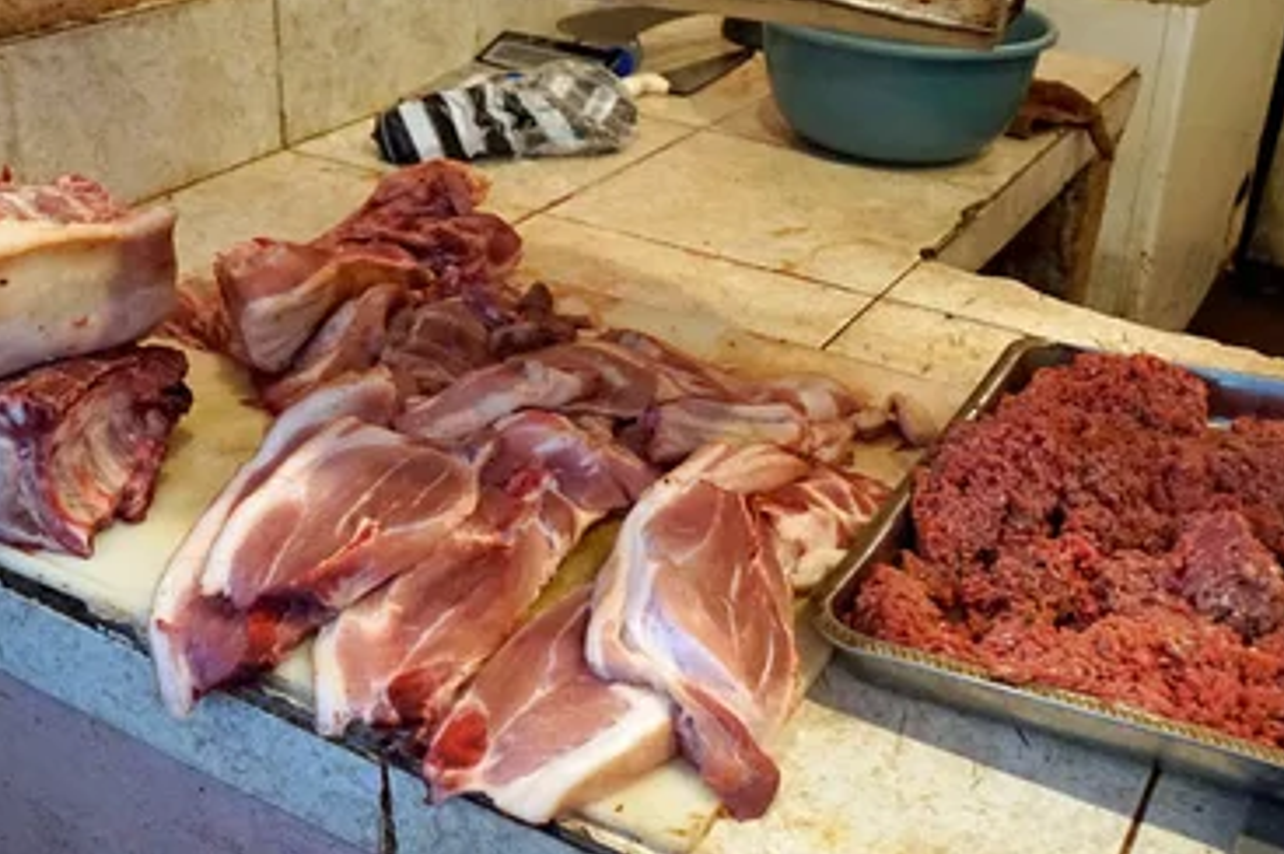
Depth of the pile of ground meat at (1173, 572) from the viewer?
That's 45.0 inches.

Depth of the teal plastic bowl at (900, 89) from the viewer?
That's 71.4 inches.

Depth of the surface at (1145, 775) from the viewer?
That's 42.0 inches.

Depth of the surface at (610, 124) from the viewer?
That's 74.5 inches.

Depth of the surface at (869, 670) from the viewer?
That's 43.2 inches.

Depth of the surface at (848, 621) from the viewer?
That's 43.9 inches.

